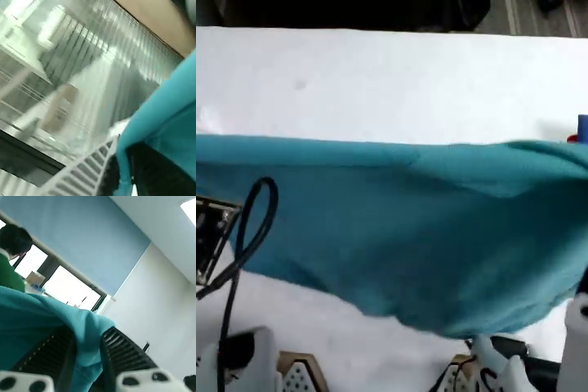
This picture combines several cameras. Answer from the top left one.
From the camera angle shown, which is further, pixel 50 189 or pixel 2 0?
pixel 2 0

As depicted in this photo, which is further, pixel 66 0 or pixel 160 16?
pixel 160 16

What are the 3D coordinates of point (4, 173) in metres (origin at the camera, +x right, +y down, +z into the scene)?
(-0.196, 0.161, 0.666)

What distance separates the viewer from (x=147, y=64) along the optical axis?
1218 millimetres

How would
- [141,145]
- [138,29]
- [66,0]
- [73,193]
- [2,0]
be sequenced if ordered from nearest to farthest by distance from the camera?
[73,193] < [141,145] < [2,0] < [66,0] < [138,29]

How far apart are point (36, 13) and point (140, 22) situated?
1.625ft

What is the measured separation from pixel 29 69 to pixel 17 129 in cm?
18.6

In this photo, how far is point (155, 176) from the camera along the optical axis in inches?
4.10

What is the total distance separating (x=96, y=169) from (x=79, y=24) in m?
0.984

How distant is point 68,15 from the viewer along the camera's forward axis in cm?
103.3

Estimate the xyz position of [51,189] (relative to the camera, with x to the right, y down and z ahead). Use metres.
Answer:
(-0.014, 0.029, 0.096)

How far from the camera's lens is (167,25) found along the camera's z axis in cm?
129.2

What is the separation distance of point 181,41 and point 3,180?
97.8 centimetres

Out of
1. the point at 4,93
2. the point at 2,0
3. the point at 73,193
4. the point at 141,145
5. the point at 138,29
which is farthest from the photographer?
the point at 138,29

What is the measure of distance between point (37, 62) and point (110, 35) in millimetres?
368

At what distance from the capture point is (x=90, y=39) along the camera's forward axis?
3.461 feet

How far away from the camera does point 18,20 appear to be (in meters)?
0.890

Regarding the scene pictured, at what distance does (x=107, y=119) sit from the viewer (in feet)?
3.155

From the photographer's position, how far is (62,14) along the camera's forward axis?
1014mm

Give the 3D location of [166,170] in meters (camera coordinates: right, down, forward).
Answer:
(0.025, 0.027, 0.105)

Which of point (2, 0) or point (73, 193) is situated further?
point (2, 0)

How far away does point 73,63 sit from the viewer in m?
0.963

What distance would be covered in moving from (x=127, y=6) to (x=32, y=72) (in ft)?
1.903
